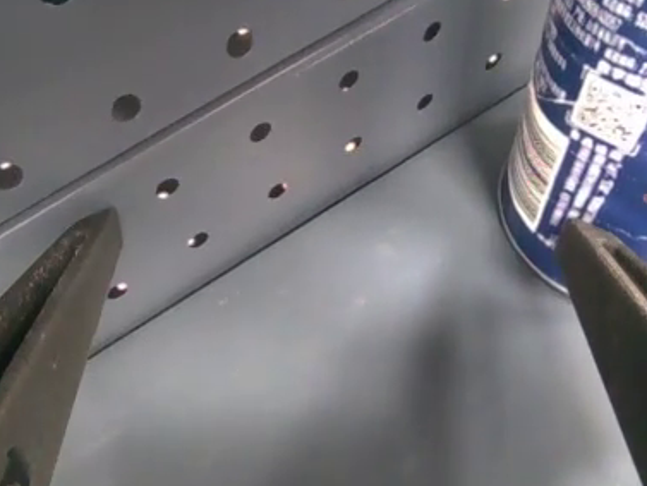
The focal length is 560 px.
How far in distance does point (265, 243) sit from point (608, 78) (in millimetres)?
91

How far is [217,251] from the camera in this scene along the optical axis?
14.8 centimetres

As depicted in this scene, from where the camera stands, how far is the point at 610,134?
0.374ft

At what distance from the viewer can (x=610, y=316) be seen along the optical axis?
107mm

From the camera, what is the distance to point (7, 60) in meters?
0.09

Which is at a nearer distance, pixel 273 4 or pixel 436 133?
pixel 273 4

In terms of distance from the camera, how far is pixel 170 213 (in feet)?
0.42

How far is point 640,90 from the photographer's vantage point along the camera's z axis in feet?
0.34

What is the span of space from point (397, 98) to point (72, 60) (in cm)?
8.4

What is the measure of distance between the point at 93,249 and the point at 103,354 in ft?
0.16

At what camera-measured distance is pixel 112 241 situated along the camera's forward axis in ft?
0.39

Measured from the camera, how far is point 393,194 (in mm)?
164

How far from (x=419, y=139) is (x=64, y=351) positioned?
0.12m

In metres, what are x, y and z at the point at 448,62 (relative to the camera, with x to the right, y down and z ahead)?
(0.033, -0.047, 0.152)

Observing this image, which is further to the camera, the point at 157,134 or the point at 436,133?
the point at 436,133

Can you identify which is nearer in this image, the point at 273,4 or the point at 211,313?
the point at 273,4

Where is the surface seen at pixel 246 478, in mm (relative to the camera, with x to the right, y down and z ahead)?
(-18, 55, 127)

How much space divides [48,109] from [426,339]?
3.89 inches

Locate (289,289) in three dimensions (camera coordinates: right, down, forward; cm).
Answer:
(-0.9, 1.2, 15.0)

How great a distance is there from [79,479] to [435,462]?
0.08 meters

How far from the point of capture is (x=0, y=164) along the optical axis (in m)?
0.10
